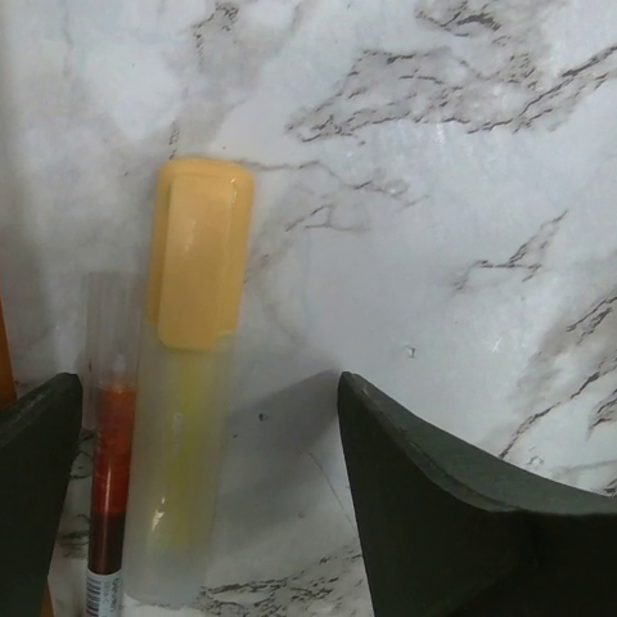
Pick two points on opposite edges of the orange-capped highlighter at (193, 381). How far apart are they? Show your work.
True size ≈ 2.4 cm
Edge pixels: (139, 376), (230, 386)
Apparent size = √((230 - 139)² + (386 - 376)²) = 92 px
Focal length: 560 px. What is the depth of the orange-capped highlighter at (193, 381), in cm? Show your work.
Depth = focal length · true size / apparent size = 560 · 2.4 / 92 = 14.6 cm
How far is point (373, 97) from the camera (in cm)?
13.9
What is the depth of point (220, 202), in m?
0.128
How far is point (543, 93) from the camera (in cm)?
13.8
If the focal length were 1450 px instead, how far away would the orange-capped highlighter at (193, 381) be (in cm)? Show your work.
Depth = focal length · true size / apparent size = 1450 · 2.4 / 92 = 37.8 cm
